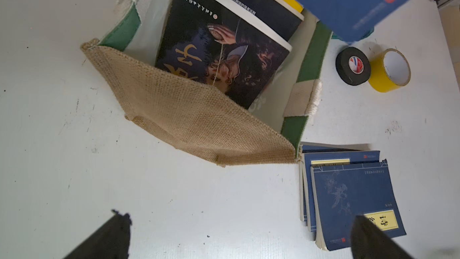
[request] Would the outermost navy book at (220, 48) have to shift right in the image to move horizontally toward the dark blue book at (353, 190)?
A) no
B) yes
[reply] B
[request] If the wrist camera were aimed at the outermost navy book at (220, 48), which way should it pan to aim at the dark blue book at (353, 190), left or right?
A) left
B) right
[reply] B
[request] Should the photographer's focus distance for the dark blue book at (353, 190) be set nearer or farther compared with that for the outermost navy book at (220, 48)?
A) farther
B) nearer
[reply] A
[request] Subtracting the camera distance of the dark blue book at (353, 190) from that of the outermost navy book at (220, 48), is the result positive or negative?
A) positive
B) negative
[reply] B
